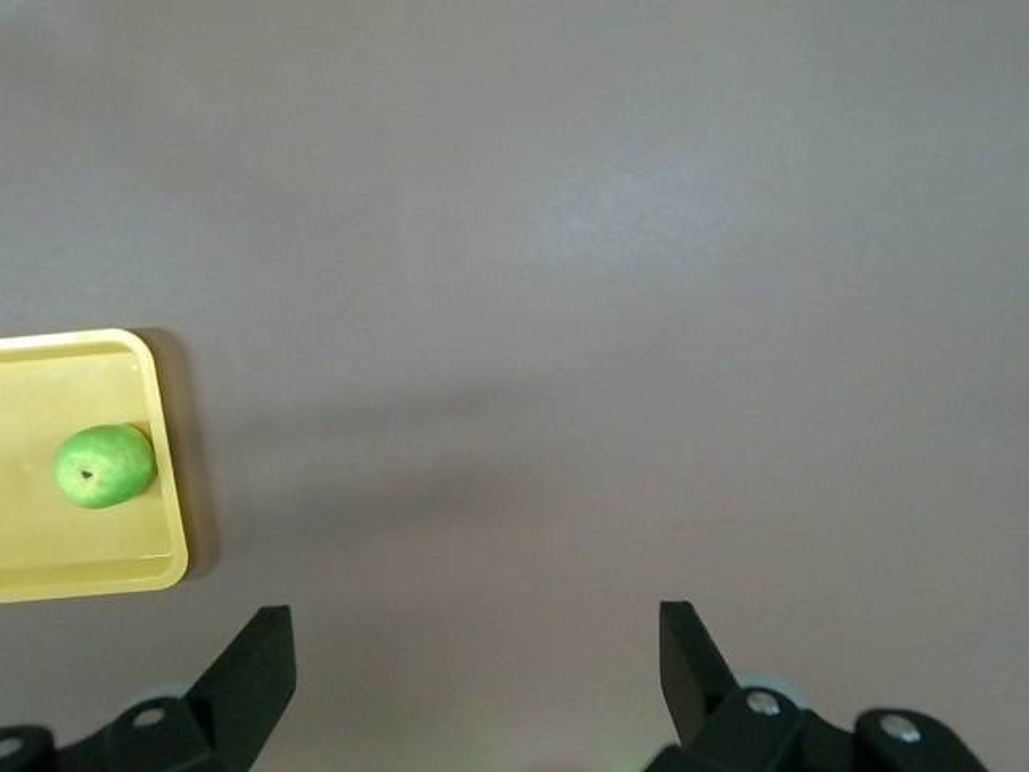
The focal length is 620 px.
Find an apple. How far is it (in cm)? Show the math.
Location: (106, 465)
Edges: (91, 428), (116, 503)
Size in the image = √((116 − 91)² + (503 − 428)²) = 79 px
Real size ≈ 7.3 cm
Depth = focal length × real size / size in the image = 620 × 7.3 / 79 = 57.3 cm
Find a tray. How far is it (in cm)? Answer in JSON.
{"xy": [97, 571], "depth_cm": 63.5}
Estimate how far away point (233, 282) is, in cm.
60.1
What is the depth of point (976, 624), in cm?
63.6
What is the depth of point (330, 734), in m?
0.67
